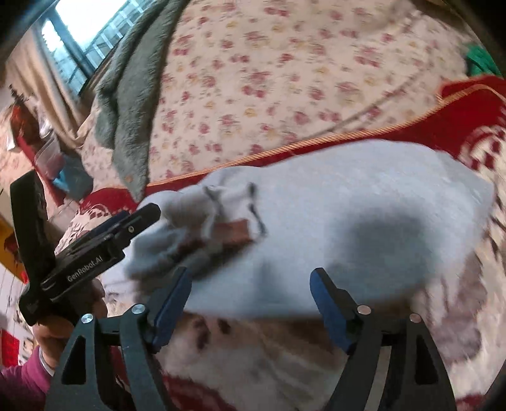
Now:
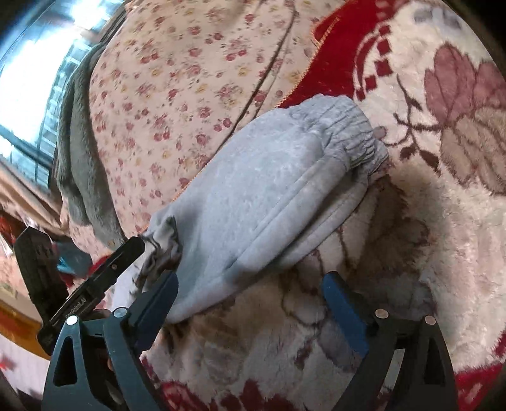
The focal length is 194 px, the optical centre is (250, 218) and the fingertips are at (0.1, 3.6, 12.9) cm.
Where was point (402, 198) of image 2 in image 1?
[480, 266]
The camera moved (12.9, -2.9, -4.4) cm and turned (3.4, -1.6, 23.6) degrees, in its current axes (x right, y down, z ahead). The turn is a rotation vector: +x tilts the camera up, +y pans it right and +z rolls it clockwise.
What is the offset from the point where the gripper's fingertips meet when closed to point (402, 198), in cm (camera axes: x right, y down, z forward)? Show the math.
Match in image 1: (480, 266)
Lens distortion: too large to triangulate
Depth ≈ 11.9 cm
Right of the camera ≈ 12.1 cm
Down from the camera ≈ -1.6 cm
Offset = (right, down, depth) - fingertips = (12.1, -1.6, 11.9) - (0.1, 3.6, 12.9) = (12.0, -5.2, -1.0) cm
Between the fingers? no
